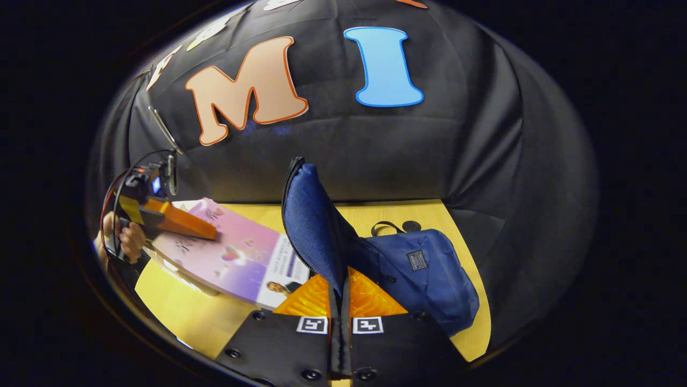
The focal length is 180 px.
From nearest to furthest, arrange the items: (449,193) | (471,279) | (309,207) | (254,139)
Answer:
(309,207), (471,279), (254,139), (449,193)

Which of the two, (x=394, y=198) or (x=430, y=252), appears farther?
(x=394, y=198)

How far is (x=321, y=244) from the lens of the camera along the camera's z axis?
0.359 ft

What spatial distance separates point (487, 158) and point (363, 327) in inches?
20.52

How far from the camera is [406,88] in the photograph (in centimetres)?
27.6

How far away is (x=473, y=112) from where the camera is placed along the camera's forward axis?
279 millimetres

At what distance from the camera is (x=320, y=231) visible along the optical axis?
111 millimetres

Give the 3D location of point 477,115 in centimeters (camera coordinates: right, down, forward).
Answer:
(33.4, -23.6, 28.1)

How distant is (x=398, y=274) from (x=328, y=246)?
221 millimetres

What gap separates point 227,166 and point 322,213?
1.719 feet

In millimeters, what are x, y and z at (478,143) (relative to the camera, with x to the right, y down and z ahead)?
(356, -165, 329)

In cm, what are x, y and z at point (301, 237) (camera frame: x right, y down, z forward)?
(-2.8, 2.9, 10.8)

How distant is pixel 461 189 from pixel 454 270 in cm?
30.6

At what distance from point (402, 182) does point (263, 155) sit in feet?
1.294

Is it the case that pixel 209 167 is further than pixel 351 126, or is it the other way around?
pixel 209 167

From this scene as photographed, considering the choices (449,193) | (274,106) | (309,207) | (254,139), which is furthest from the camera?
(449,193)

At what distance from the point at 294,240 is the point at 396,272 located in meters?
0.237

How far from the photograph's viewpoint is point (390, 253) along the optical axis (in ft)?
1.012

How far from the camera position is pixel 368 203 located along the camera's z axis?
0.524 metres

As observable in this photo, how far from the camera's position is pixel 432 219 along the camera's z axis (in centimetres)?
43.1

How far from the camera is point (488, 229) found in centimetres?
42.4

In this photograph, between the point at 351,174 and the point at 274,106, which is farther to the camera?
the point at 351,174

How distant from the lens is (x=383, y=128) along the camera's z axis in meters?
0.349
